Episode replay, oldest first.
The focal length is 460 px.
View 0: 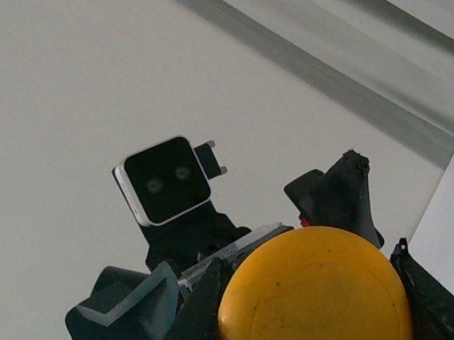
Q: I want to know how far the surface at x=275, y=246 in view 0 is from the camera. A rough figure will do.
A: roughly 85 mm
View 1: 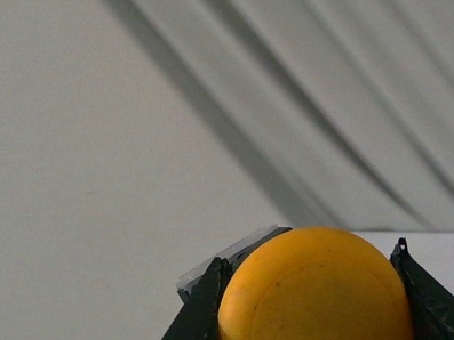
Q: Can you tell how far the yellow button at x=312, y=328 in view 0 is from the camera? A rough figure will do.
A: roughly 77 mm
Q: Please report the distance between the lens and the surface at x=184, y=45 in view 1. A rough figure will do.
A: roughly 838 mm
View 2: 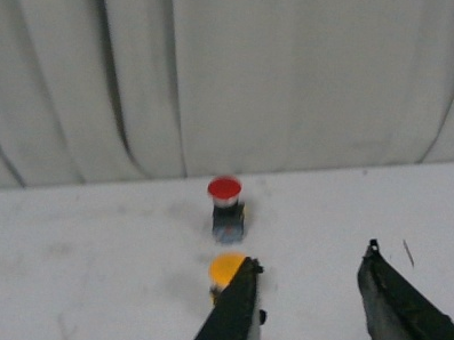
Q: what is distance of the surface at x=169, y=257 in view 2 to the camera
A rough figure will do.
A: roughly 538 mm
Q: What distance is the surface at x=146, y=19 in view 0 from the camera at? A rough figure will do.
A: roughly 857 mm
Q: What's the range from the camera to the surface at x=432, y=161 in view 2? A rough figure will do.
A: roughly 629 mm
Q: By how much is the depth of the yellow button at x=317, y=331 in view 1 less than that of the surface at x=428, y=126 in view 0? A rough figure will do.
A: 798 mm
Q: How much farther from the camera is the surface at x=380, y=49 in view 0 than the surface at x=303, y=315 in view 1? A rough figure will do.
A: 655 mm
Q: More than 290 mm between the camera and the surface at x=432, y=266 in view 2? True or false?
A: true
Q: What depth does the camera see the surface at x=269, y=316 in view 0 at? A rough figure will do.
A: roughly 78 mm
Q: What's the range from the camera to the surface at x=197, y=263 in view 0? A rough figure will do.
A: roughly 221 mm
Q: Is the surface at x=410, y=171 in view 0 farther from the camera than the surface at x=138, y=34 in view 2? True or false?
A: true
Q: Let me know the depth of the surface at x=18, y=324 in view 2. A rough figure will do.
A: roughly 481 mm
